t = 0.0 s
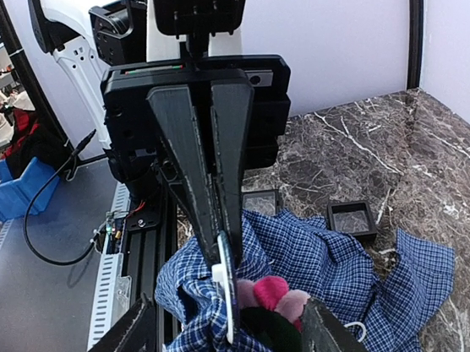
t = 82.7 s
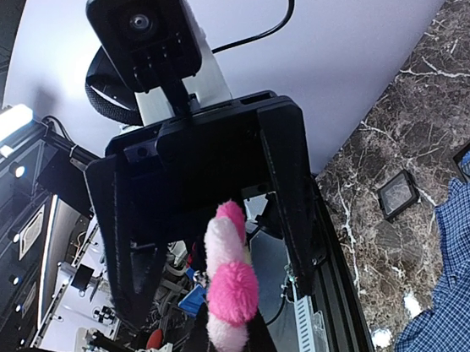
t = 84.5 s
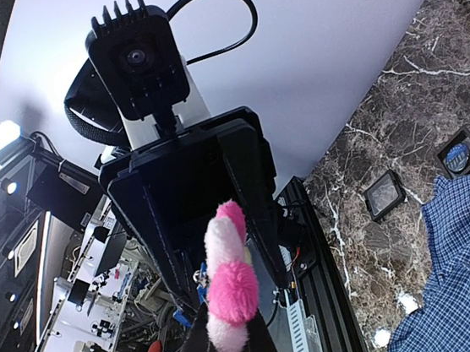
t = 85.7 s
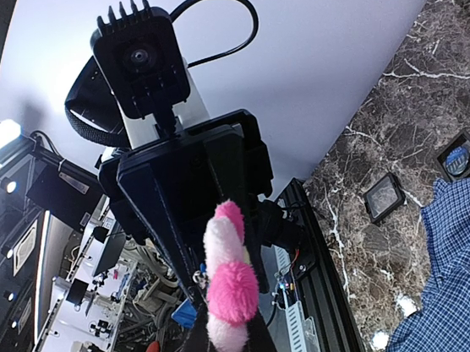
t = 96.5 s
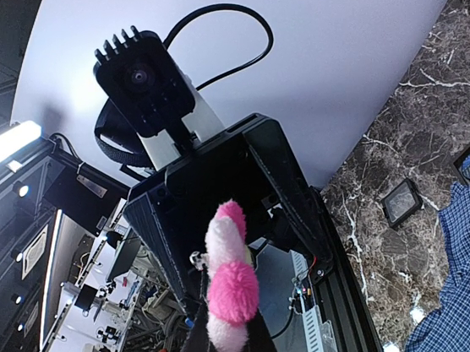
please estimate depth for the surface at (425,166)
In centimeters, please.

43.6 centimetres

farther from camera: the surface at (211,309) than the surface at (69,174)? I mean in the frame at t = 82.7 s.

nope

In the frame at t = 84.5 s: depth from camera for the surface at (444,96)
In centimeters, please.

39.4 centimetres

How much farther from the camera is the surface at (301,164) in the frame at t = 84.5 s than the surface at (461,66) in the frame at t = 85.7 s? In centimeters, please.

39.2 centimetres

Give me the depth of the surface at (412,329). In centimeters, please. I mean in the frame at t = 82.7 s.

27.3 centimetres

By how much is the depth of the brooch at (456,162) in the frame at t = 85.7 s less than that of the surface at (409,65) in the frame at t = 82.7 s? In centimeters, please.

23.1 centimetres

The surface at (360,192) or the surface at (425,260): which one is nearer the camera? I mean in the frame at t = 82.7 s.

the surface at (425,260)

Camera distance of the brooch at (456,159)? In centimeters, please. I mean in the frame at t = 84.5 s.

32.1 centimetres

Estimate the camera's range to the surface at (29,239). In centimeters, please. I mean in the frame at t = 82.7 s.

419.5 centimetres

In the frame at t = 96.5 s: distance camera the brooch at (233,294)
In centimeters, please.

7.1 centimetres

